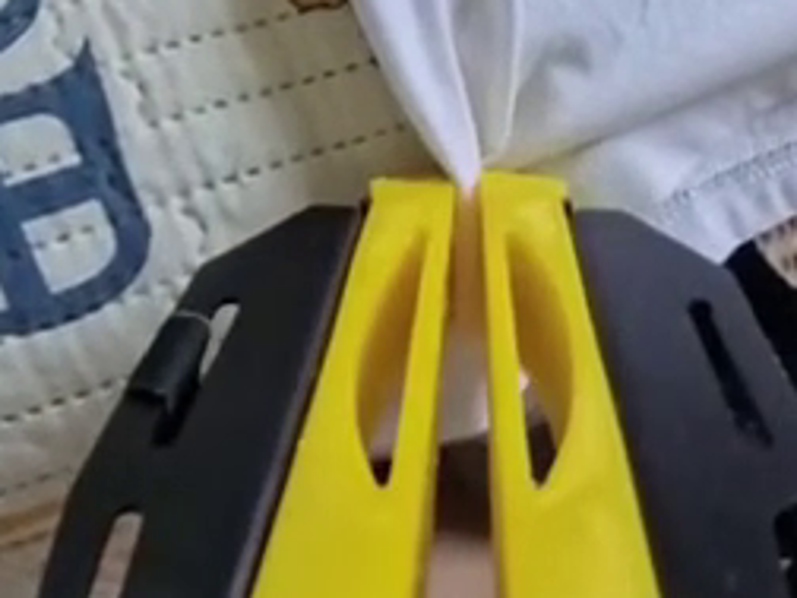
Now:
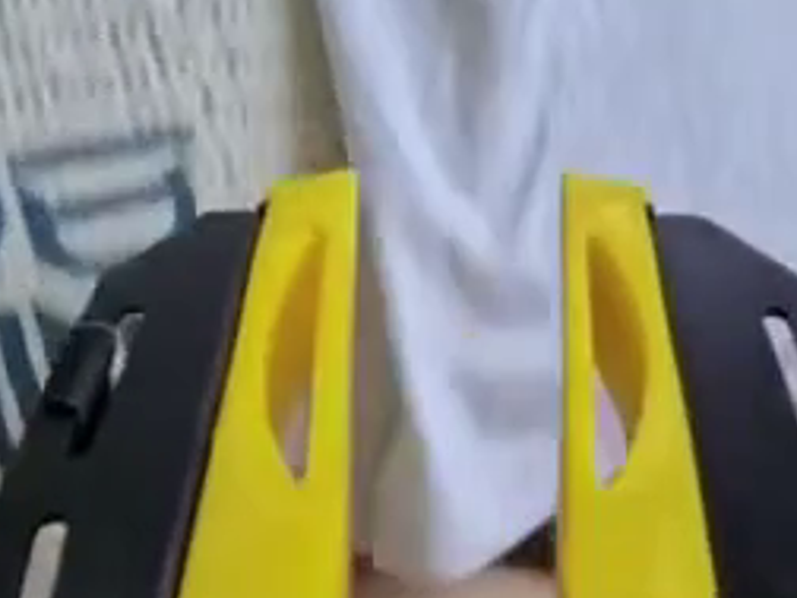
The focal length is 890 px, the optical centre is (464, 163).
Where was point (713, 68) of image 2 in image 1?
out of view
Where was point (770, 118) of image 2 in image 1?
out of view
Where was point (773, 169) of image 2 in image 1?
out of view
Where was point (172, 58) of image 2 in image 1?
out of view
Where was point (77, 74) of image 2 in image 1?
out of view
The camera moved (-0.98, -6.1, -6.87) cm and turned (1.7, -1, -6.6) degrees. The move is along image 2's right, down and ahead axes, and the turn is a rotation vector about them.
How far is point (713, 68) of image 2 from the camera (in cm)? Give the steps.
Match in image 1: out of view, so can't triangulate
Depth ≈ 32.1 cm
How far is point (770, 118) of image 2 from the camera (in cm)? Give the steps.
Match in image 1: out of view, so can't triangulate
Depth ≈ 32.8 cm
